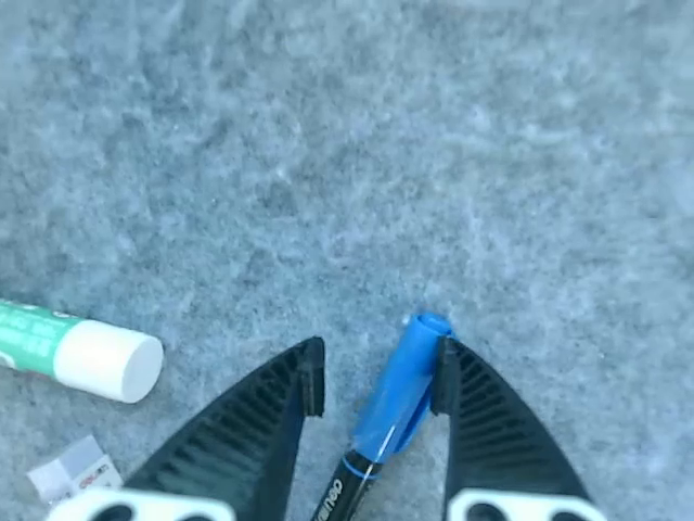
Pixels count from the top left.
Point [185, 443] vs point [343, 440]: is the first one farther from the camera?
No.
Which is the closer of the two, point [428, 433] or point [498, 389]?
point [498, 389]
What's the range from the camera to point [485, 454]? Measure in m. Just the number.
0.09
In terms of distance to the camera, which is greater: point [458, 383] or point [241, 471]?
point [458, 383]
Say how far point [458, 383] is from point [343, 440]. Measure in m. Just the number.
0.08
I'd like to know the distance between point [485, 454] and point [185, 443]. Measure in m. Just the number.
0.05
